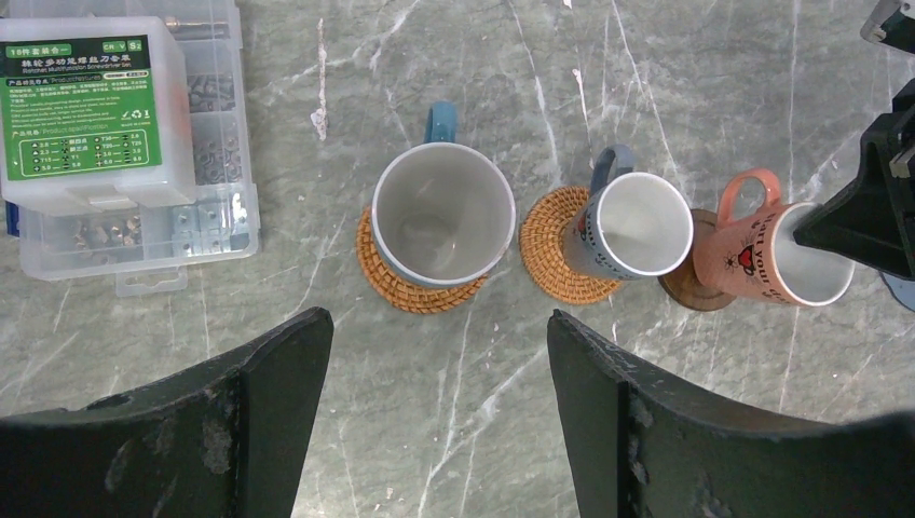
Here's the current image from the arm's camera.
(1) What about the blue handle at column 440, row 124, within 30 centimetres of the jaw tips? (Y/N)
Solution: Y
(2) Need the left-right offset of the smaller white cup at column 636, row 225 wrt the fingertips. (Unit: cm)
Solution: About 13.8 centimetres right, I think.
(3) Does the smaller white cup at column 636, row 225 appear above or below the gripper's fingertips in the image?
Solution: In the image, the smaller white cup at column 636, row 225 is above the gripper's fingertips.
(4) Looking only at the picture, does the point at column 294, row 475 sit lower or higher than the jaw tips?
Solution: In the picture, the point at column 294, row 475 appears lower than the jaw tips.
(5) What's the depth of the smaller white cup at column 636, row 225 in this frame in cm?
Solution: Somewhere near 34.5 centimetres.
